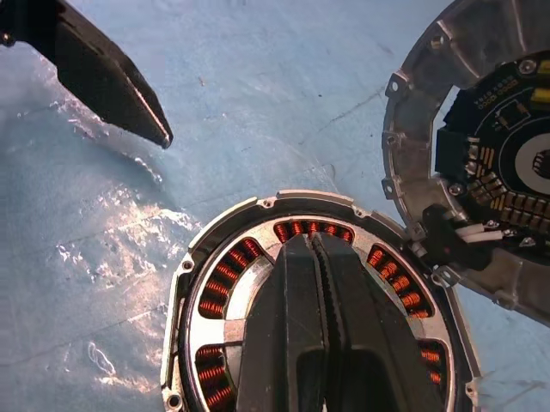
<question>Please identify which of the spot at (204, 100) and the spot at (137, 287) is nearest the camera.</question>
<answer>the spot at (137, 287)</answer>
<question>Identify whichever of the spot at (105, 144) and the spot at (95, 297) lies farther from the camera.</question>
<answer>the spot at (105, 144)</answer>
<question>Is the spot at (401, 240) less than 20 cm away from where the picture was taken?</question>
<answer>yep</answer>
<question>Estimate how far the spot at (95, 297) lies from the spot at (125, 349) in the physical scene.</question>
<answer>2.2 cm</answer>
<question>What's the distance to the spot at (426, 354) from the camera position?</question>
<answer>10.2 cm</answer>
<question>camera to the spot at (125, 349) distance pls</question>
<answer>11.5 cm</answer>
<question>Not the pixel distance, the real one: how far is the spot at (426, 354) from the spot at (105, 144)?</question>
<answer>15.3 cm</answer>
